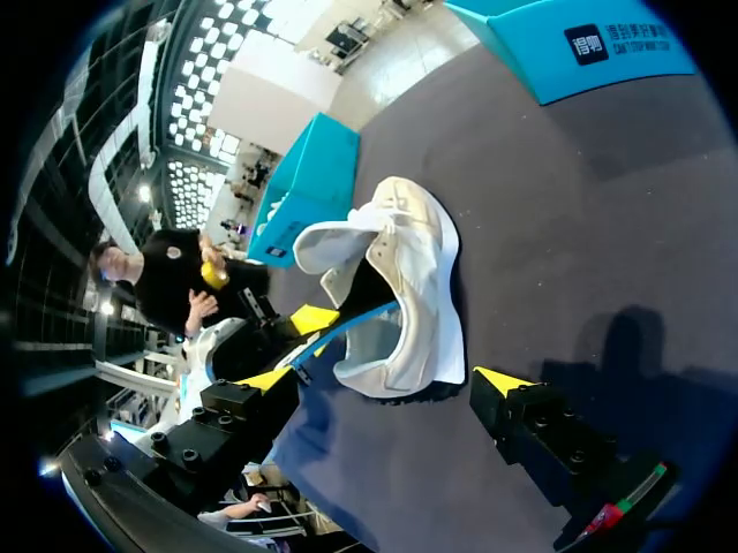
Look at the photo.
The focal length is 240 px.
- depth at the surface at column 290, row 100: 3.902 m.
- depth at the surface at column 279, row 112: 4.112 m.
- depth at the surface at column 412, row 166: 0.375 m.
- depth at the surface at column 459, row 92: 0.327 m.
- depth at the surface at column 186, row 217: 5.319 m.
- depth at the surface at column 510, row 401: 0.068 m.
